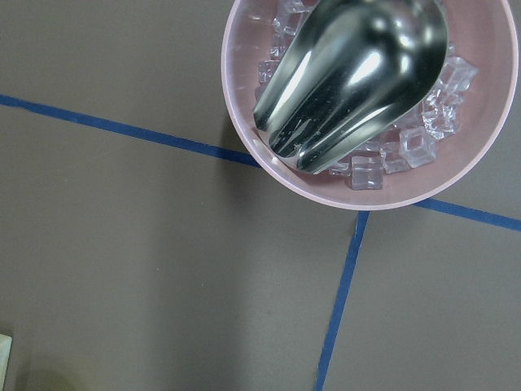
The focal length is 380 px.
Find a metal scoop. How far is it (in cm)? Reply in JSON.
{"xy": [362, 60], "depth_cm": 27.2}
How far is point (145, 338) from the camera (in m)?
0.37
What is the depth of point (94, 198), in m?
0.37
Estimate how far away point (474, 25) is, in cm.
28.7
